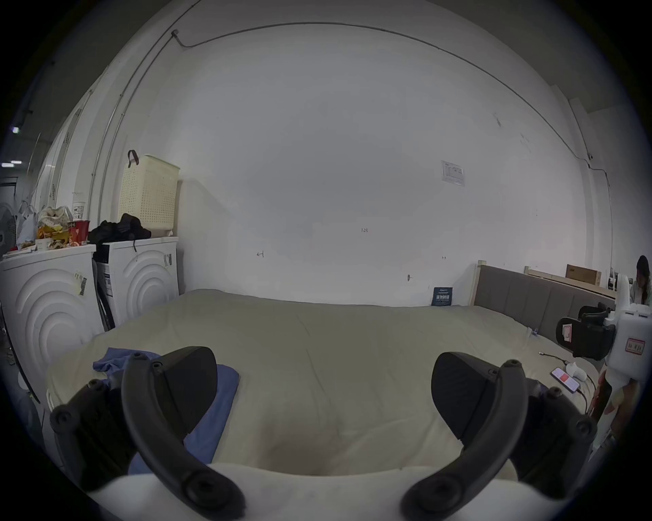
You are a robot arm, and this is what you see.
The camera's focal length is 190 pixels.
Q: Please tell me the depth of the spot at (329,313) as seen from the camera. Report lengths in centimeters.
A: 99.0 centimeters
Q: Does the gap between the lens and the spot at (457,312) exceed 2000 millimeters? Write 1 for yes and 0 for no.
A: 0
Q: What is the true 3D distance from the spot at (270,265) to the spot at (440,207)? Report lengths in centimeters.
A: 122.0 centimeters
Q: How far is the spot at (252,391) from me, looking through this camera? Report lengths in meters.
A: 0.392 meters
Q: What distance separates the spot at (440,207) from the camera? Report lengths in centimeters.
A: 115.7 centimeters
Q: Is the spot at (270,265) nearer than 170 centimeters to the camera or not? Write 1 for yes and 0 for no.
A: 1
